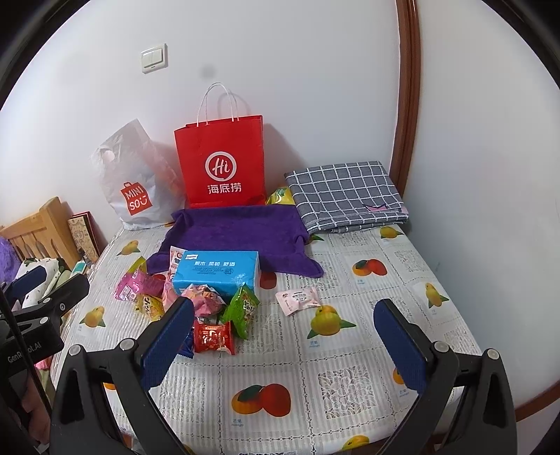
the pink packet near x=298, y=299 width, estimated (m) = 0.04
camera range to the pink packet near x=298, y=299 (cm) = 36
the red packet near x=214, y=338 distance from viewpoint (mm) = 293
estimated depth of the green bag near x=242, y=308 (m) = 0.31
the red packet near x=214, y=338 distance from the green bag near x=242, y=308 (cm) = 7
